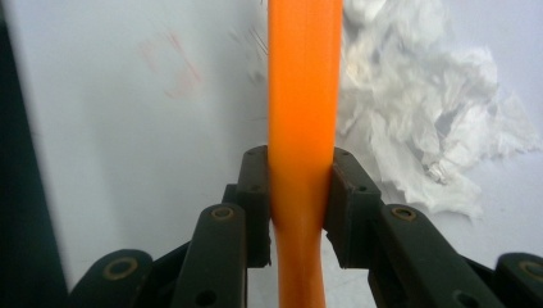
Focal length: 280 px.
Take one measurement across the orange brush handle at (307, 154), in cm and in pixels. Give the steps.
Actual size ≈ 2.0 cm
Edges: (269, 154), (332, 154)
Size in the image = 332 - 269 = 63 px
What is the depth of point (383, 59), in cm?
19.3
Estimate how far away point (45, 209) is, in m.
0.181
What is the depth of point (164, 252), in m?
0.172
